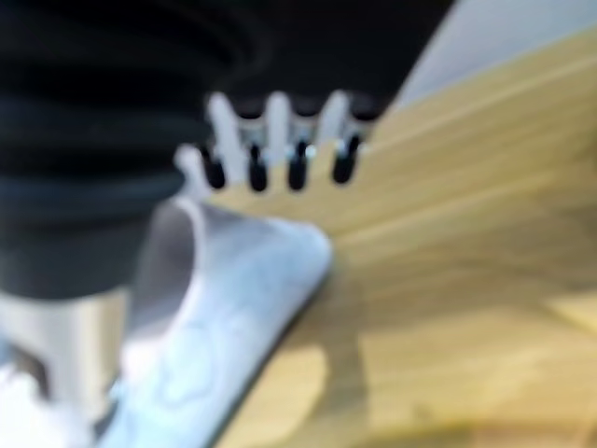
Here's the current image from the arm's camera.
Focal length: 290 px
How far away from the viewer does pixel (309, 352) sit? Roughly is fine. About 17cm.
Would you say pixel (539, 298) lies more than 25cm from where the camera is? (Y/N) N
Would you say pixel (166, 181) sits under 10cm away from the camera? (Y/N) Y
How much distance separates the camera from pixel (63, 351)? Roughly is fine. About 9cm.
